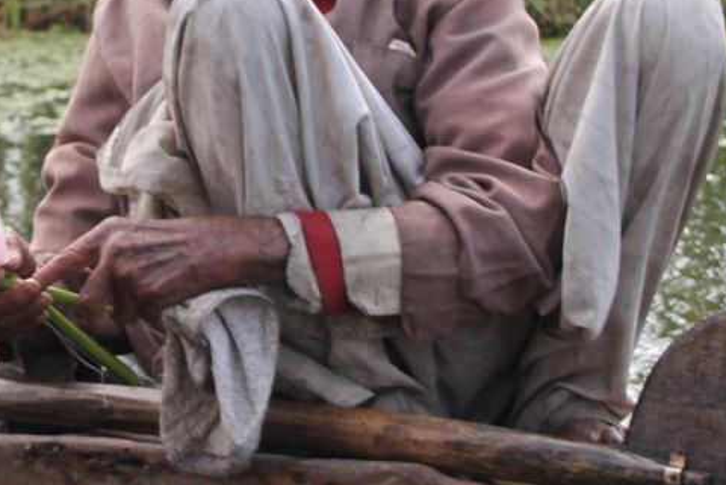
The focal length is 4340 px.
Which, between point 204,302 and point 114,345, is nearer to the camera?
point 204,302

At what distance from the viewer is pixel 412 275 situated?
4.89 m

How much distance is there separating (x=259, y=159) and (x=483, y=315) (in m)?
0.42

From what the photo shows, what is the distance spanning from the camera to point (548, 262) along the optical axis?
16.5 feet

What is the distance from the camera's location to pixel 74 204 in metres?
5.66

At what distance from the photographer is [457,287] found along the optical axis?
4.95 metres

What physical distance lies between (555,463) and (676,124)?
1.46 feet

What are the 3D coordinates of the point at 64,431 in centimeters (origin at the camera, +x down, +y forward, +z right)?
(24, 553, -38)

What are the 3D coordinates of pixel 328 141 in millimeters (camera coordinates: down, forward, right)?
(-114, 4875, -38)

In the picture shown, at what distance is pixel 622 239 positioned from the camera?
5.05 metres

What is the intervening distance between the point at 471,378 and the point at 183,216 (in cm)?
48

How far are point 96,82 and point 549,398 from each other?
83cm

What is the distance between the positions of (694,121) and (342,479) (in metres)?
0.57

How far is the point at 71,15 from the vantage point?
13300mm

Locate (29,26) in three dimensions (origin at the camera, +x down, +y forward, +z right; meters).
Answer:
(-0.67, 13.31, -1.03)

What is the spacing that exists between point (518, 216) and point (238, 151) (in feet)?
1.15

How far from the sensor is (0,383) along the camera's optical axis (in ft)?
17.2

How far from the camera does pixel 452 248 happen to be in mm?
4904

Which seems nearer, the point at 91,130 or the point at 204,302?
the point at 204,302

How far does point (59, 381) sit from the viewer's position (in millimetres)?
5369
